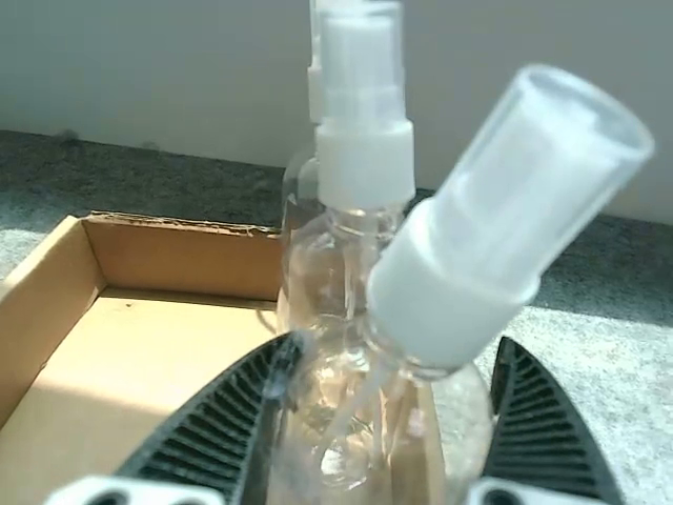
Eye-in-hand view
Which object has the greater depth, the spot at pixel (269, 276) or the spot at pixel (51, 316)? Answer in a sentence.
Of the spot at pixel (269, 276) and the spot at pixel (51, 316), the more distant from the viewpoint is the spot at pixel (269, 276).
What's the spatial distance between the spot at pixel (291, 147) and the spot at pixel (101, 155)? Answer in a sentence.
Between the spot at pixel (291, 147) and the spot at pixel (101, 155), the distance is 138 mm.
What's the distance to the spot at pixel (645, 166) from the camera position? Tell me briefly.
The depth of the spot at pixel (645, 166) is 313 mm.
